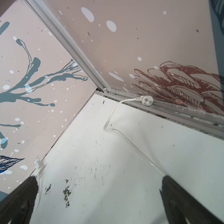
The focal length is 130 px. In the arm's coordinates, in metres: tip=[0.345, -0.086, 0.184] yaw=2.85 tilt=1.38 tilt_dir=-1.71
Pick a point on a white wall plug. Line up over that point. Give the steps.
White wall plug: at (145, 100)
Where the gripper would land: (170, 221)
Error right in the image ≈ 0.037 m, after correcting for the viewing angle (in raw pixels, the point is left of the landing spot)
Error up in the image ≈ 0.264 m
Image right, in the arm's axes = (cos(yaw), sin(yaw)) = (cos(2.85), sin(2.85)) = (-0.958, 0.287)
Image up, in the arm's axes = (-sin(yaw), cos(yaw)) = (-0.287, -0.958)
Move = error right * image right + error up * image up = 0.037 * (-0.958, 0.287) + 0.264 * (-0.287, -0.958) = (-0.111, -0.242) m
Goal = tip + move = (0.345, -0.086) + (-0.111, -0.242) = (0.234, -0.328) m
Length of the move = sqrt((-0.111)^2 + (-0.242)^2) = 0.266 m
Lined up before moving (within 0.02 m)? 0.266 >= 0.02, so no
